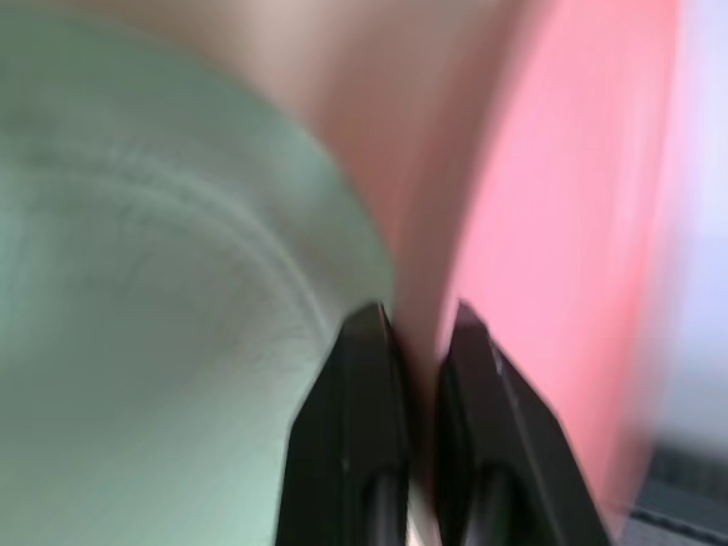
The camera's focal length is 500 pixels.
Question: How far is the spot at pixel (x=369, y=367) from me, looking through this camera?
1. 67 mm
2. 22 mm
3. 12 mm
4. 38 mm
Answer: 1.

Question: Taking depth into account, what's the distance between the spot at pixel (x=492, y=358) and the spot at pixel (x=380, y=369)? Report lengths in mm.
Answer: 16 mm

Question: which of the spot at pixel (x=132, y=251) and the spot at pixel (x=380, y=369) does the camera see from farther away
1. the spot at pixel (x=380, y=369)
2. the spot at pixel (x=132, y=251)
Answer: 2.

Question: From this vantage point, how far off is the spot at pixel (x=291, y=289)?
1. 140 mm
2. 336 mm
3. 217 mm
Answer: 1.

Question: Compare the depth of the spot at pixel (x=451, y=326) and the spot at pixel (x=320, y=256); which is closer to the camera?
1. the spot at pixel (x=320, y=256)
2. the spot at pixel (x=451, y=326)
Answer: 2.

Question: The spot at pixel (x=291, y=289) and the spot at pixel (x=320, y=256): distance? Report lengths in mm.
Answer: 13 mm

